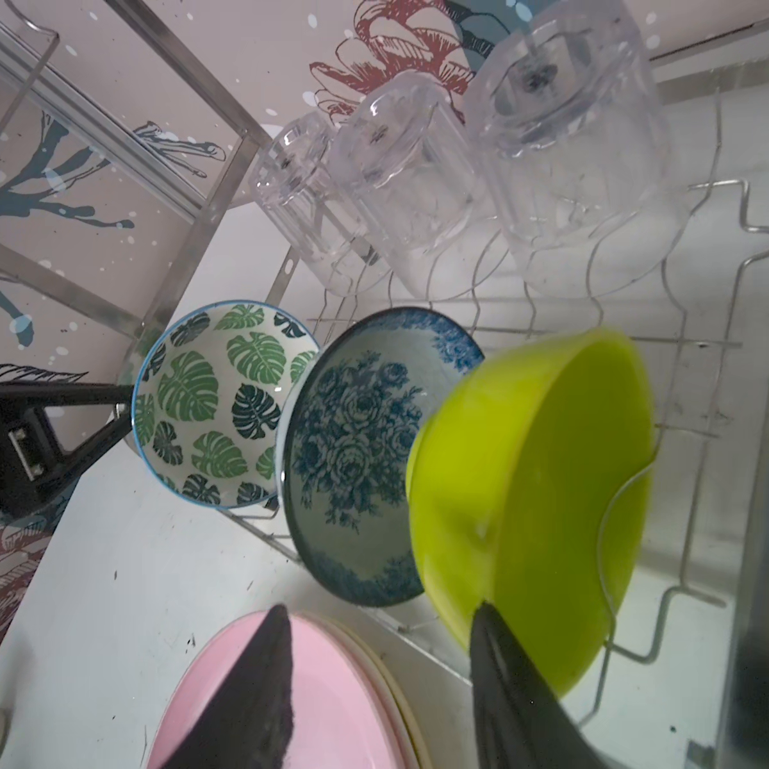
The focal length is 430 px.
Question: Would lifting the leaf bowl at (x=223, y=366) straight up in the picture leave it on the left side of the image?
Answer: yes

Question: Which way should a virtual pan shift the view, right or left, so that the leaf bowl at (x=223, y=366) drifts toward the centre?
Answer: left

